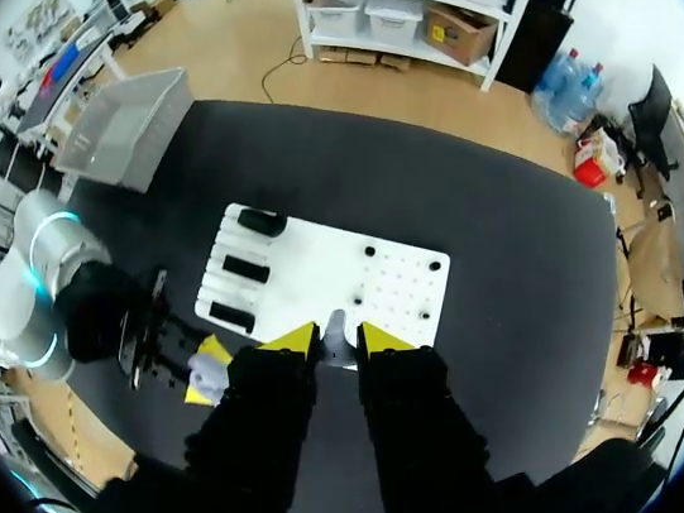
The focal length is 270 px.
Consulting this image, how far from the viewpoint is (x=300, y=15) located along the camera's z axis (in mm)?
1031

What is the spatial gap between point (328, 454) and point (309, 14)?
1802mm

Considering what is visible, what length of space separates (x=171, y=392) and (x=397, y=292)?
0.346 metres

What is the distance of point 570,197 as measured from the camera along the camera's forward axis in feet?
1.039

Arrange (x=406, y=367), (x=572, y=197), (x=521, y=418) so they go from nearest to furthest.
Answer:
(x=406, y=367) < (x=521, y=418) < (x=572, y=197)

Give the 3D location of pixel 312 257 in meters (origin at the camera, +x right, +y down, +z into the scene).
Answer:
(-0.034, 0.001, 0.317)

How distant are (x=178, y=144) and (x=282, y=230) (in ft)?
0.936

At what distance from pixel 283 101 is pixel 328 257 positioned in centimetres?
134.8

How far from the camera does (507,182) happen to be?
328 mm

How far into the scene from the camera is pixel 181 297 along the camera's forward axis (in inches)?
12.69

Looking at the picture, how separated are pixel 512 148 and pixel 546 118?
1.443 feet

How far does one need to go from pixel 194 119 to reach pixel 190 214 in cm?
19.5

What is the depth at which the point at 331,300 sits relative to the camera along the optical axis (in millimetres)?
306

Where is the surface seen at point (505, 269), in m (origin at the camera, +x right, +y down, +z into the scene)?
(0.212, 0.022, 0.304)

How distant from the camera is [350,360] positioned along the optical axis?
0.310 feet

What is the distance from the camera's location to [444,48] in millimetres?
1078

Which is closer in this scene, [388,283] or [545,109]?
[388,283]

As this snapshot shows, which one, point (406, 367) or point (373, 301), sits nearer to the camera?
point (406, 367)

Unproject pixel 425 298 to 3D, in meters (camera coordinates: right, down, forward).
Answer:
(0.096, 0.051, 0.299)

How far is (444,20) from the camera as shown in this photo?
2.922 ft

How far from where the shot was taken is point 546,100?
1091 mm

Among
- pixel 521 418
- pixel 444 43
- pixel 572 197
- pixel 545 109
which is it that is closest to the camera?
pixel 521 418
